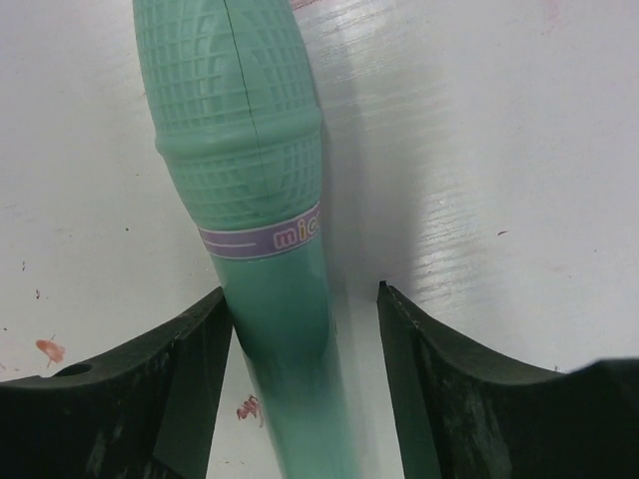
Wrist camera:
The microphone sits 7.6 cm from the gripper's fingertips.
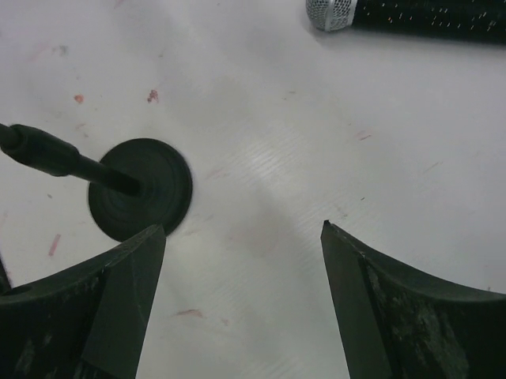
The black microphone seen at <461, 19> sits 29.2 cm from the gripper's fingertips.
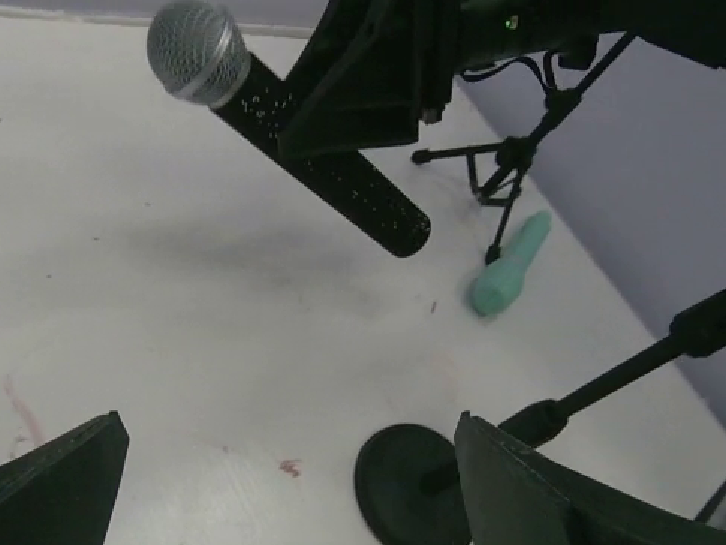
The black microphone sits 22.7 cm from the gripper's fingertips.
